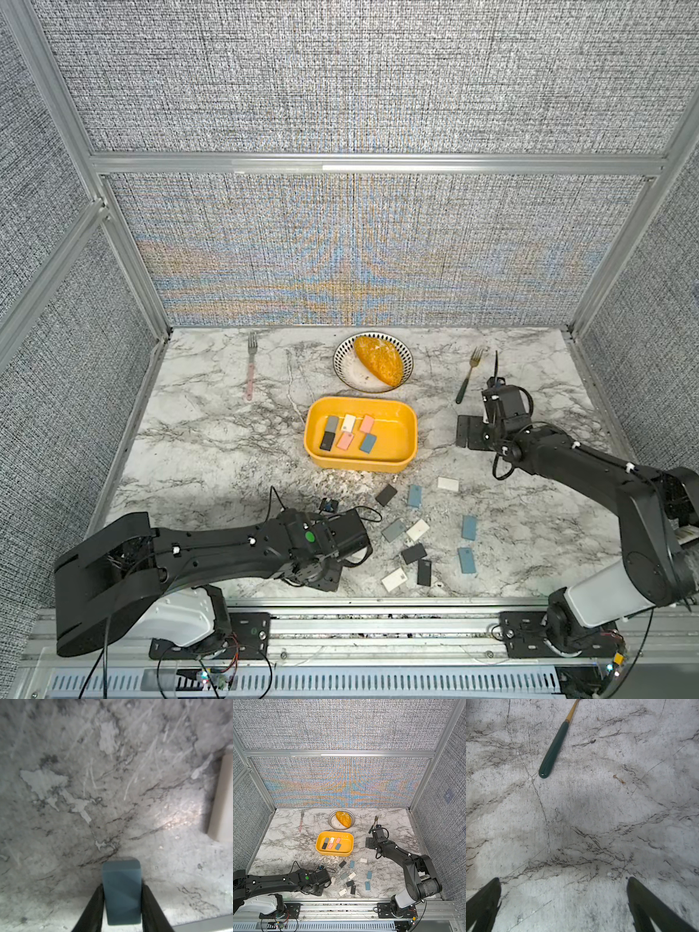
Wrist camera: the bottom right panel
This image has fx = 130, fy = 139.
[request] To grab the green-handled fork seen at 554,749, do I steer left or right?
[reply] left
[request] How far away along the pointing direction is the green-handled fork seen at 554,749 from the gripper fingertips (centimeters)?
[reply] 13.1 centimeters
